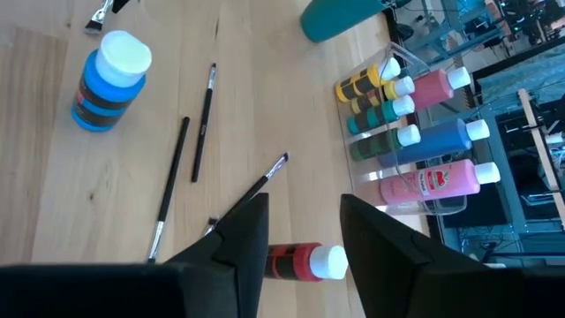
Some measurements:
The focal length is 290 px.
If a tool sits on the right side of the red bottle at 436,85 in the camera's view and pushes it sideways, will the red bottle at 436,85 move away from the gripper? no
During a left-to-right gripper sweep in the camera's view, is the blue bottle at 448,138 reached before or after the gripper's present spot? after
